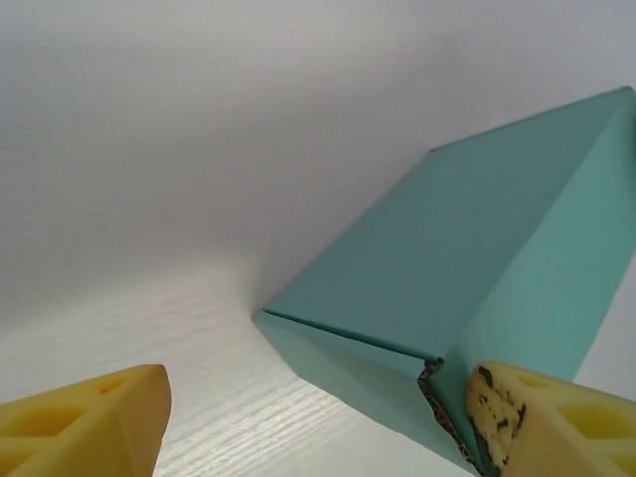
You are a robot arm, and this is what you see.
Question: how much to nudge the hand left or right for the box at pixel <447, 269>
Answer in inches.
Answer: 1.4 in to the right

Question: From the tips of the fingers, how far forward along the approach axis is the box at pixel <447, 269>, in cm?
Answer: 3.0 cm

